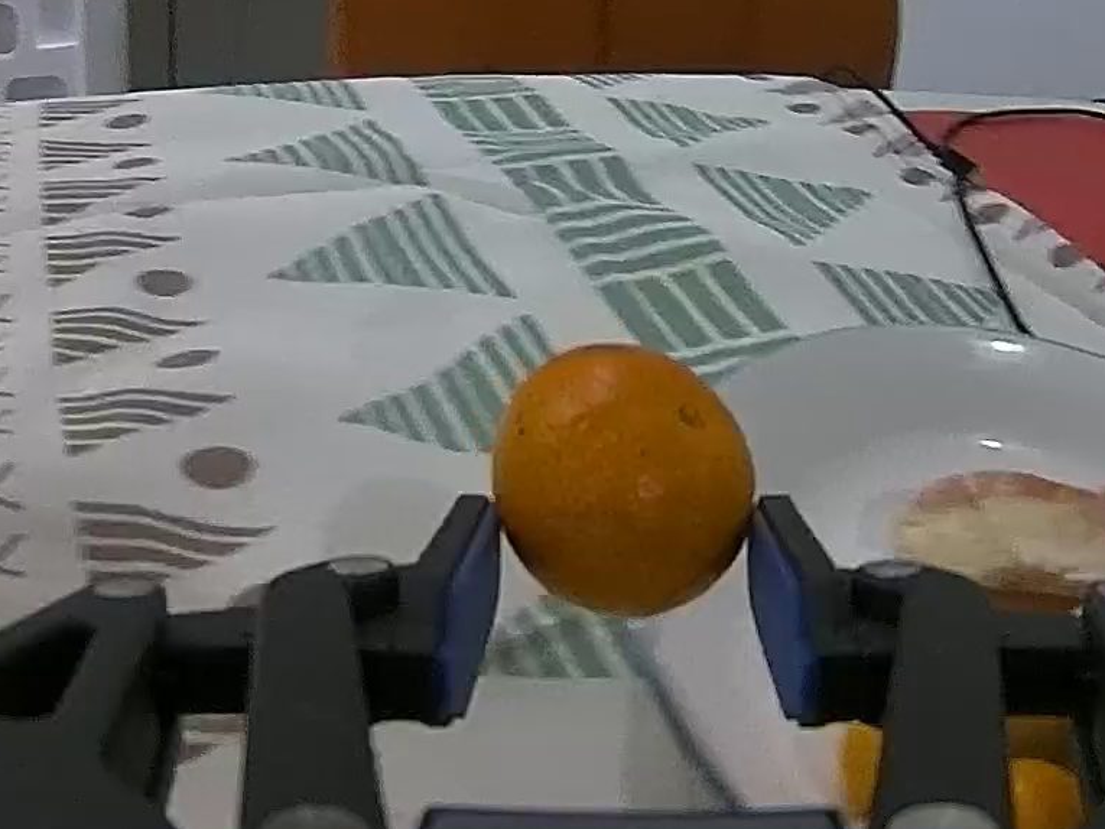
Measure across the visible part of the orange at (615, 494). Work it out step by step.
True size ≈ 3.5 cm
Endpoints: (582, 604), (659, 356)
Size in pixels = √((659 - 582)² + (604 - 356)²) = 260 px
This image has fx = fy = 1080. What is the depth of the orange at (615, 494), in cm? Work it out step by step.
Depth = focal length × true size / size in pixels = 1080 × 3.5 / 260 = 14.5 cm
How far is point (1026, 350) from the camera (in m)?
0.299
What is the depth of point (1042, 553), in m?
0.242
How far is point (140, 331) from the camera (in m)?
0.299
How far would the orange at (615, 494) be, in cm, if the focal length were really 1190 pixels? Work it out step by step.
Depth = focal length × true size / size in pixels = 1190 × 3.5 / 260 = 16.0 cm
